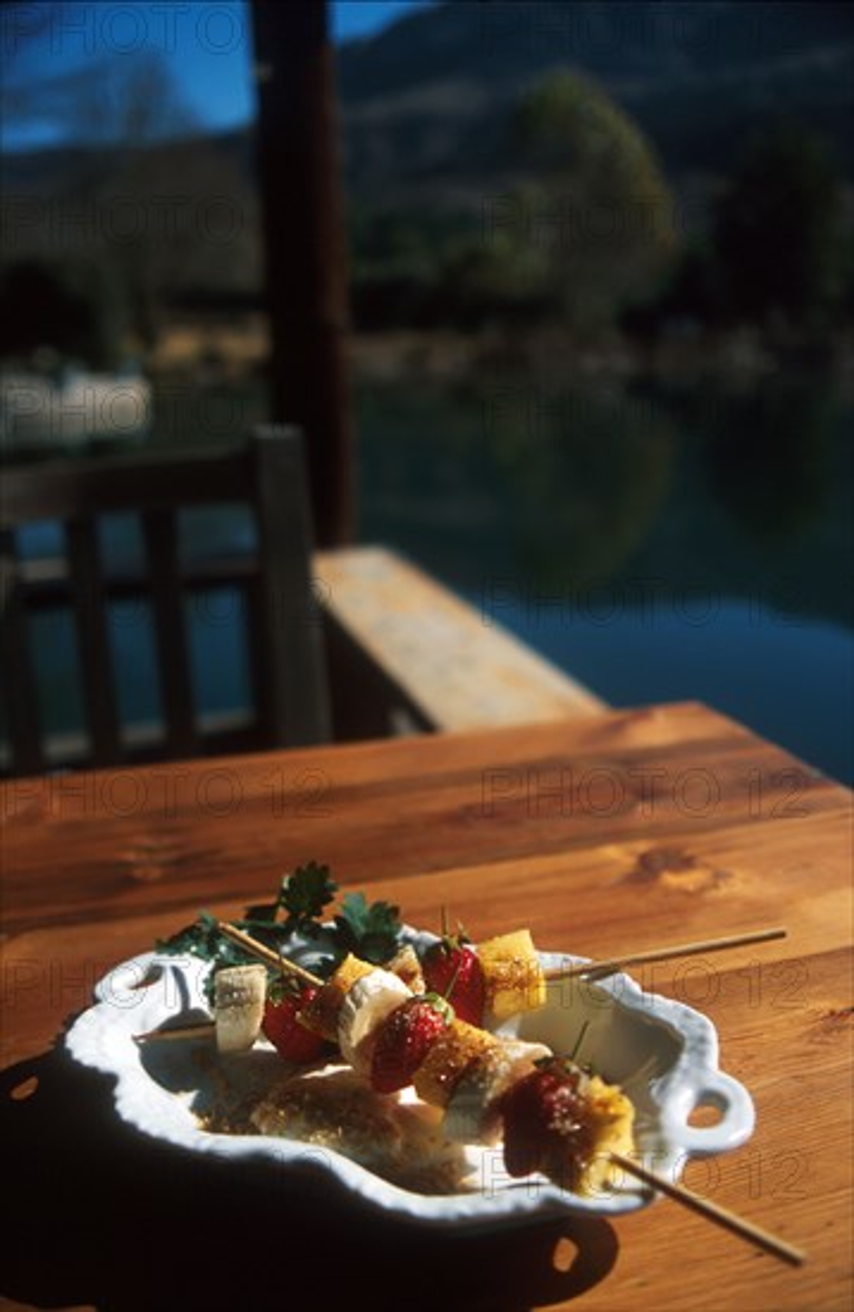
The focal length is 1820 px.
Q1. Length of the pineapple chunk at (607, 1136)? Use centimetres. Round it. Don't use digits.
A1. Four centimetres

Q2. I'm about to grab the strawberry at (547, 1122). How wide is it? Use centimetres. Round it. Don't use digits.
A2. Three centimetres

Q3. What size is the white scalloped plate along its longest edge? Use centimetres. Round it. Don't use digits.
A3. Twenty-six centimetres

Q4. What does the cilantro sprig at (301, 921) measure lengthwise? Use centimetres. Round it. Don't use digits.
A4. Eleven centimetres

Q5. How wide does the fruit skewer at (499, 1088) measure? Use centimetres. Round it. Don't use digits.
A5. Four centimetres

